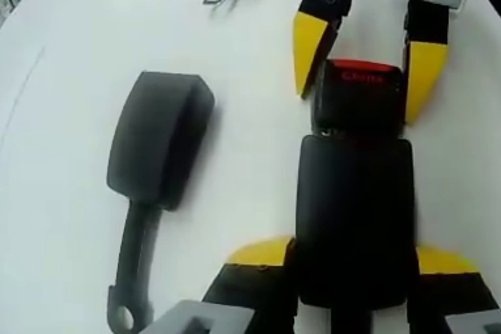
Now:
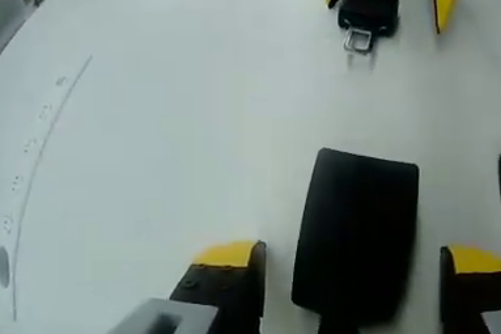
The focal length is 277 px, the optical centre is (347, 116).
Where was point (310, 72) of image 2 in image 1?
[185, 19]
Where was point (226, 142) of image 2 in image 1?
[117, 75]
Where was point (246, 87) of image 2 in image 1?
[139, 36]
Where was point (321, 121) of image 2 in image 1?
[179, 51]
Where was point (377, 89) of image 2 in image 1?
[230, 23]
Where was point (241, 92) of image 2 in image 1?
[135, 40]
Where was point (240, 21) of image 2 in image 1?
out of view
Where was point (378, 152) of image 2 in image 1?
[213, 69]
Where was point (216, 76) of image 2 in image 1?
[123, 33]
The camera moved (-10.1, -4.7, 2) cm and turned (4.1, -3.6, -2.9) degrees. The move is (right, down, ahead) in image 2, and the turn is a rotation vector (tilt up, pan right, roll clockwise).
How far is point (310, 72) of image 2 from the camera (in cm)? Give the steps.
Same point in image 1: (185, 19)
Lens distortion: too large to triangulate
Depth by eye ~ 20.3 cm
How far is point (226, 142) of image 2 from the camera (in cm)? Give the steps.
Same point in image 1: (117, 75)
Lens distortion: too large to triangulate
Depth by eye ~ 16.4 cm
